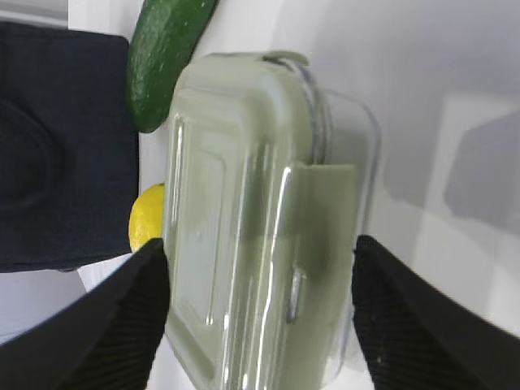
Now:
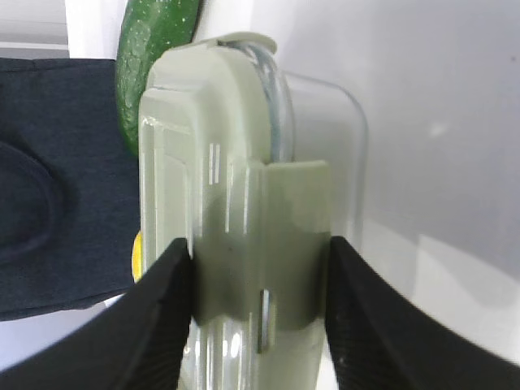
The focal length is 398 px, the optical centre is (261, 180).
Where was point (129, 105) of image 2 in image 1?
[140, 78]
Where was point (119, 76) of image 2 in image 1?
[134, 50]
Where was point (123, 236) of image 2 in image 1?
[114, 205]
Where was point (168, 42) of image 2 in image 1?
[186, 23]
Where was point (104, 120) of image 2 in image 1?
[107, 92]
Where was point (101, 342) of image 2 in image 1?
on the gripper
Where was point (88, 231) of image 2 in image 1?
[81, 196]
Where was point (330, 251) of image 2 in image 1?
on the gripper
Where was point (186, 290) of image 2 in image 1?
on the gripper
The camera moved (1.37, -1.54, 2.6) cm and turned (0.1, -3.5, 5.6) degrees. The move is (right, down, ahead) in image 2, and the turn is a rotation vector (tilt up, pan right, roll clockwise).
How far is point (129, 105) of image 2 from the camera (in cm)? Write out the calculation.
Same point in image 1: (140, 78)
Lens distortion: small
Corrected for the turn = (140, 78) rotated by (-0.1, 3.5, -5.6) degrees = (157, 91)
Disparity in x = 157 − 129 = 28 px
Pixels from centre = 157 − 261 = -104 px
Depth = (focal length × move right − pixels from centre × move ahead) ÷ disparity = (398 × 1.37 − (-104) × 2.6) ÷ 28 = (545.26 − (-270.4)) ÷ 28 = 815.66 ÷ 28 = 29.1 cm
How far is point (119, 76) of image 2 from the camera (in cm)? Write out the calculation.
Same point in image 1: (134, 50)
Lens distortion: small
Corrected for the turn = (134, 50) rotated by (-0.1, 3.5, -5.6) degrees = (149, 65)
Disparity in x = 149 − 119 = 30 px
Pixels from centre = 149 − 261 = -112 px
Depth = (focal length × move right − pixels from centre × move ahead) ÷ disparity = (398 × 1.37 − (-112) × 2.6) ÷ 30 = (545.26 − (-291.2)) ÷ 30 = 836.46 ÷ 30 = 27.9 cm
